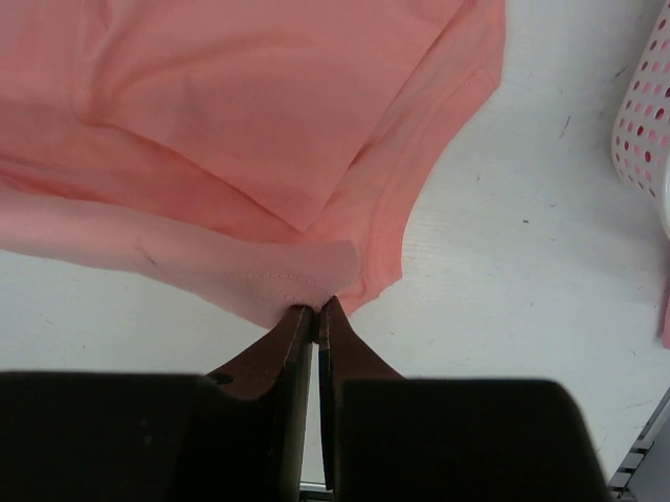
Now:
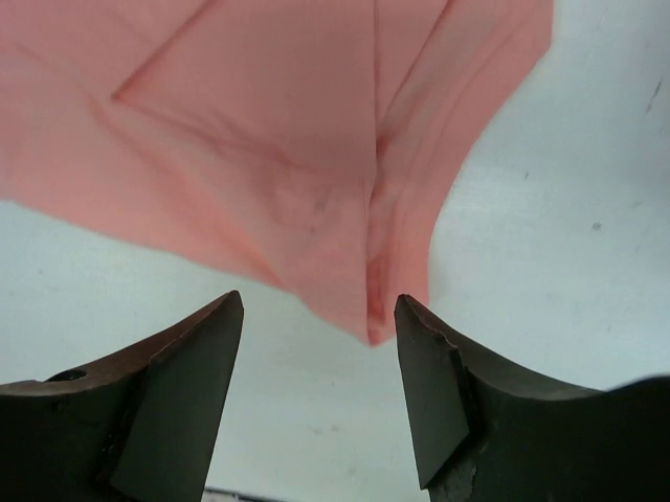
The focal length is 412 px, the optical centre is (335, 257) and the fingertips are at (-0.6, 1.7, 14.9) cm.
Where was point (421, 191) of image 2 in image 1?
[393, 198]
